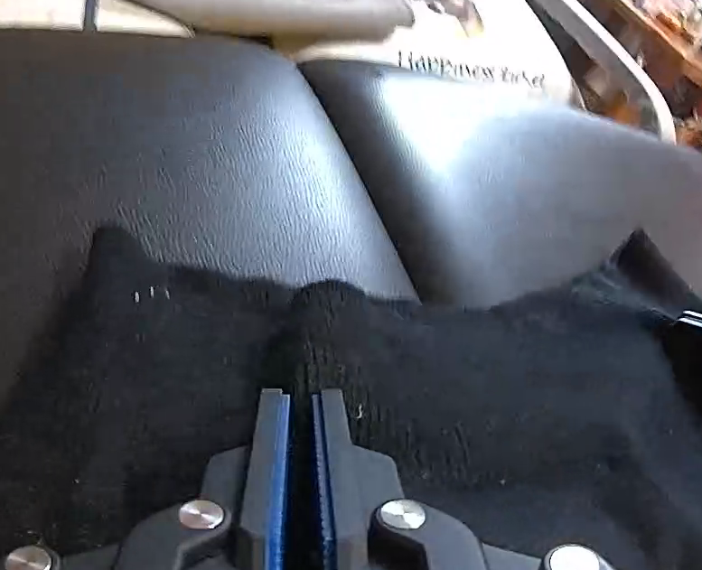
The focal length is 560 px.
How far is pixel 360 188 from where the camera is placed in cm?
25.2

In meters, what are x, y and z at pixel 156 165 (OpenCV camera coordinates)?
(-0.076, -0.047, 0.206)

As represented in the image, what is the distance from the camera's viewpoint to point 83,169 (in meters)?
0.189

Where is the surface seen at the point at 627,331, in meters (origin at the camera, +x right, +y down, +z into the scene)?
(0.133, 0.023, 0.243)

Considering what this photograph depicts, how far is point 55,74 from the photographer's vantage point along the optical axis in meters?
0.210

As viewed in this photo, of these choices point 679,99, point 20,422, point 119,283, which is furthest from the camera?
point 679,99

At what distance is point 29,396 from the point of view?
0.132 metres

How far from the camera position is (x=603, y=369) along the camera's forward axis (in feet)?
0.704

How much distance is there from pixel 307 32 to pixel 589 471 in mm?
505

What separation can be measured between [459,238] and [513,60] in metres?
0.576

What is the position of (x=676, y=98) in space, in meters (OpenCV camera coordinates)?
(0.906, -0.490, 1.276)

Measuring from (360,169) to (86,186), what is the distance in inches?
5.13

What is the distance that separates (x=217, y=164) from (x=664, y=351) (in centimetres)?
22.9

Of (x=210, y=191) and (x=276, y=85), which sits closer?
(x=210, y=191)

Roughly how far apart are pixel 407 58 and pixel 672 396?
518mm

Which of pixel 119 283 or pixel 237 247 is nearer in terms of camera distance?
pixel 119 283

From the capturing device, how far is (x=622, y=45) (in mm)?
1124

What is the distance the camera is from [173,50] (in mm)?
253

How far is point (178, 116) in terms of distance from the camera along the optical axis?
0.227 meters

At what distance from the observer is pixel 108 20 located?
1.379 ft

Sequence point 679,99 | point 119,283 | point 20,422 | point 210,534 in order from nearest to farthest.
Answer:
point 210,534 < point 20,422 < point 119,283 < point 679,99

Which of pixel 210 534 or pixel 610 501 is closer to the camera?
pixel 210 534

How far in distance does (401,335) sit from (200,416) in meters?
0.078
